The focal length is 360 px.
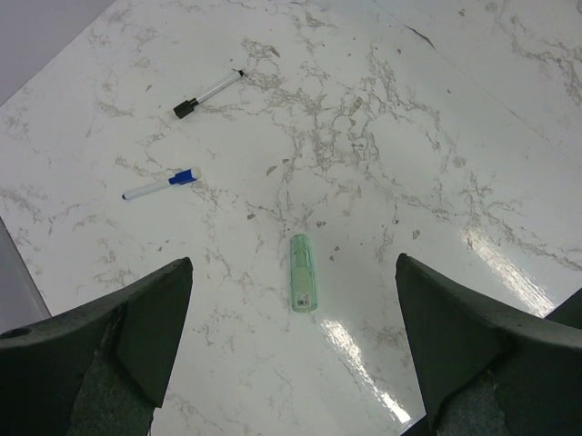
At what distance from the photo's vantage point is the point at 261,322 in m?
0.40

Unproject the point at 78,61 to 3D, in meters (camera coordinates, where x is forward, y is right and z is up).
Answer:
(0.541, -0.334, 0.243)

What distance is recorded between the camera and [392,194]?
39.7cm

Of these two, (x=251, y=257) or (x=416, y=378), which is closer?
(x=416, y=378)

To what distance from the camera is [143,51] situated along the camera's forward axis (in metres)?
0.52

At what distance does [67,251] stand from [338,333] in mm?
376

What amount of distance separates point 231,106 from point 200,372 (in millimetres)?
330

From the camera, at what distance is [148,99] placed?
49.7 cm

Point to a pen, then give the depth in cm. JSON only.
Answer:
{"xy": [209, 94], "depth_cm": 47.1}

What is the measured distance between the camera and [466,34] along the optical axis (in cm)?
41.3

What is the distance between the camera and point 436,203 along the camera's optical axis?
385mm

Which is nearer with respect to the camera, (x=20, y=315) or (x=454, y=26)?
(x=454, y=26)

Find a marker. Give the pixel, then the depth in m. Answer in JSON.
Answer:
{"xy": [162, 184], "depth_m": 0.462}

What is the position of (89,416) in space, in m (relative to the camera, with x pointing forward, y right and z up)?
(0.077, -0.045, -0.043)

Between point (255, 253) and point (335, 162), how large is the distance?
0.14m

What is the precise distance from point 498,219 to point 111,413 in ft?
1.26

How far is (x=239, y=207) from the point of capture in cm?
43.5

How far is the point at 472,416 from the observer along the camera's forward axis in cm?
8.5
